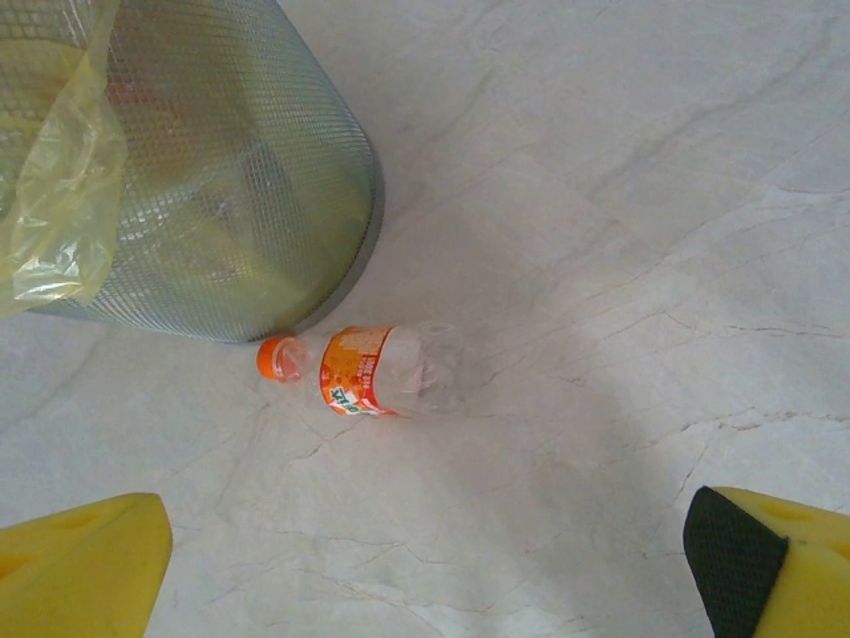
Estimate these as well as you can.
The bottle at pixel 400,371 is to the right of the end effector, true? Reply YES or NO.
NO.

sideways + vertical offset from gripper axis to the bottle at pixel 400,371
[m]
Left 0.013 metres, then down 0.084 metres.

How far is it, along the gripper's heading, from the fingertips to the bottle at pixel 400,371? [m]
Approx. 0.185 metres.

